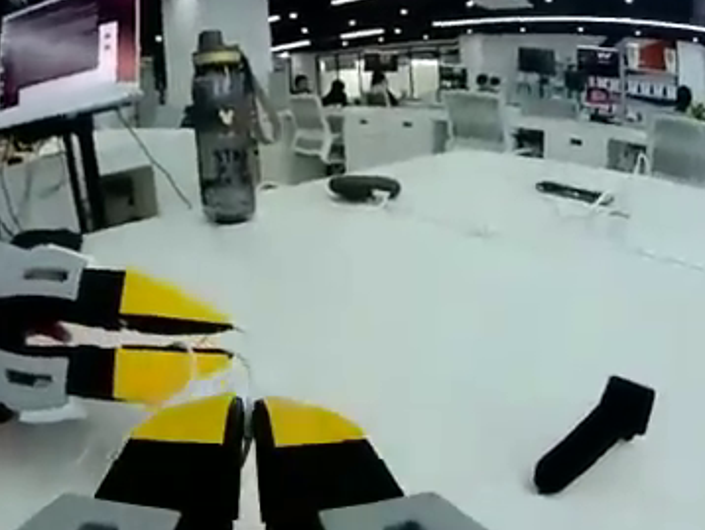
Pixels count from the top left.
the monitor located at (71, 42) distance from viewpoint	22.3 in
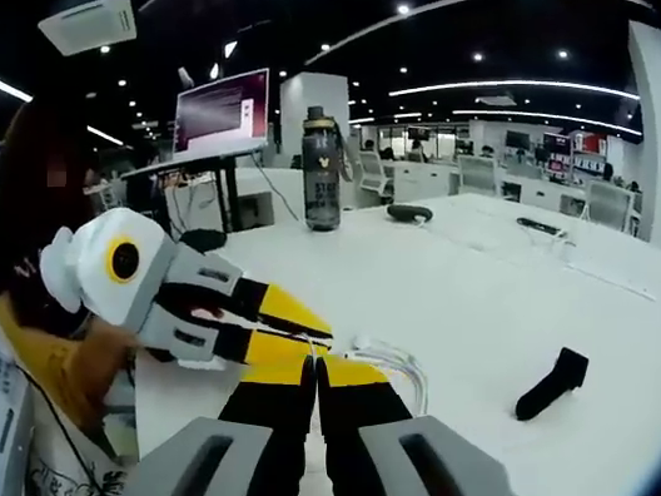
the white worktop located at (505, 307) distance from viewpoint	9.8 in
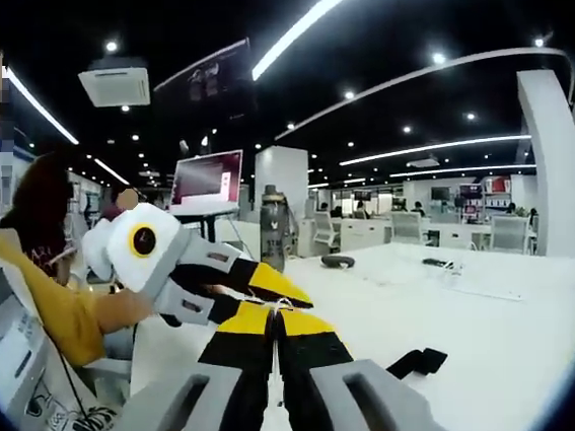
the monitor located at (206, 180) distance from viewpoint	33.9 in
